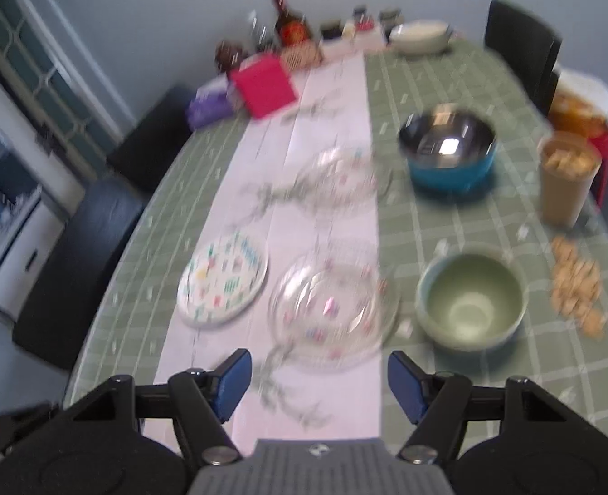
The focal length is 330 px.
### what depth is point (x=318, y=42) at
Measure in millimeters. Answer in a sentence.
The distance between the lens and point (x=318, y=42) is 904 mm.

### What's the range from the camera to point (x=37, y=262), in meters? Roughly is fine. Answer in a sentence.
From where the picture was taken, point (x=37, y=262) is about 1.52 m away.

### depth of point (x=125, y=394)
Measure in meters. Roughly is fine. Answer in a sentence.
The range from the camera to point (x=125, y=394) is 0.07 m.

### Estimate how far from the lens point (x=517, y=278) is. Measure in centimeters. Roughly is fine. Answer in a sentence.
The distance between the lens and point (x=517, y=278) is 25 cm.

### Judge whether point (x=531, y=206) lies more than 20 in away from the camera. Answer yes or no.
no

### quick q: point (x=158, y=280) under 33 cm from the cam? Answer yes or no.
no

